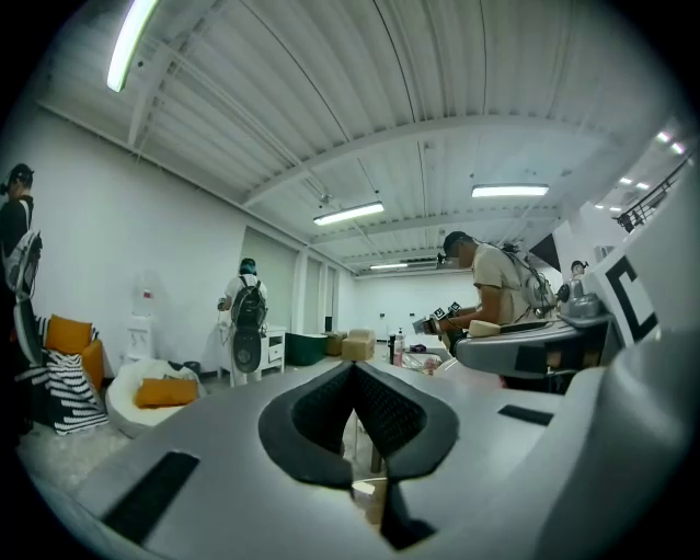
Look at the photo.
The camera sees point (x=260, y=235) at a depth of 2.97 m.
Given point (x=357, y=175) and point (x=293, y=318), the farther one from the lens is point (x=293, y=318).
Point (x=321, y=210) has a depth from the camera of 2.90 m.
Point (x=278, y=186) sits 1.97 m from the camera.
